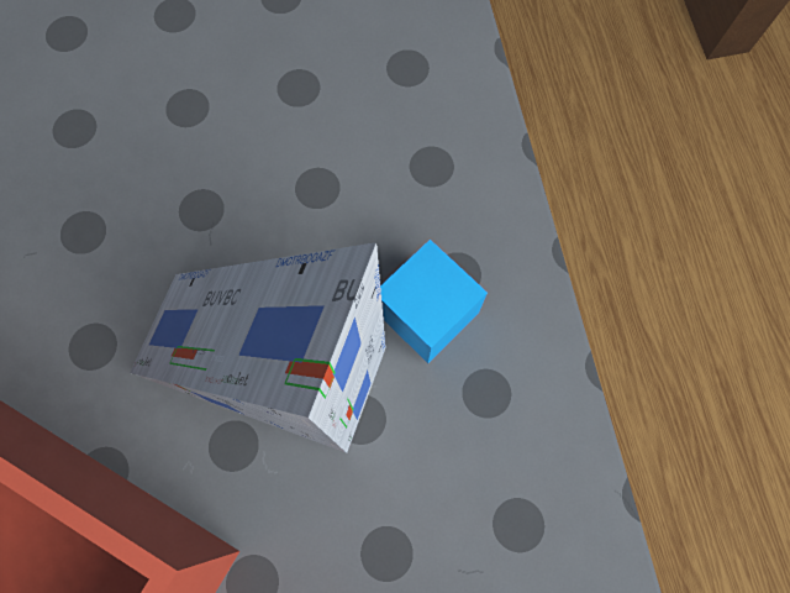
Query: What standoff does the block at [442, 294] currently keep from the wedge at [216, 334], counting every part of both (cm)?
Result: 0.7
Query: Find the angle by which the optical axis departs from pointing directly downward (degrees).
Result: 16
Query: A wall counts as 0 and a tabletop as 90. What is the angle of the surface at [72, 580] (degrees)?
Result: 90
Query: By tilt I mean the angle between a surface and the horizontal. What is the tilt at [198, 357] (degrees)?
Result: 52
